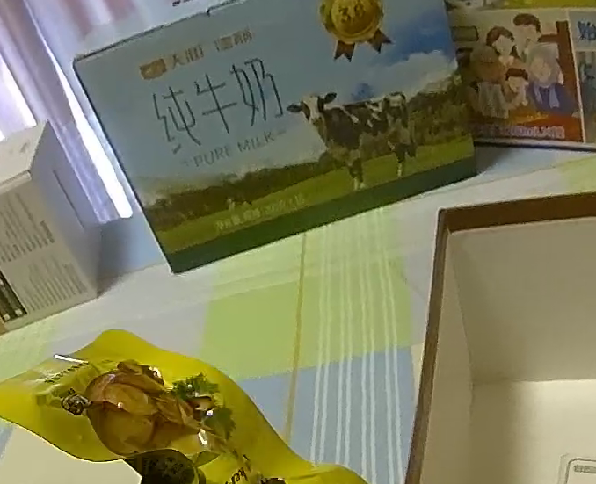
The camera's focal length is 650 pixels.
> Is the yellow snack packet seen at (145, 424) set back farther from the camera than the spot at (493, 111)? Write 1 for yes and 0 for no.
0
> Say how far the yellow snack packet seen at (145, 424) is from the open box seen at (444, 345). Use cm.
around 16.1 centimetres
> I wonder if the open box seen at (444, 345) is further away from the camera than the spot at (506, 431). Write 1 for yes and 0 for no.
0
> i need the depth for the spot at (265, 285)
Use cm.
around 50.7 centimetres
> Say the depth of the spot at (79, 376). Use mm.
around 126 millimetres
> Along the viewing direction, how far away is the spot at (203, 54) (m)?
around 0.464 metres
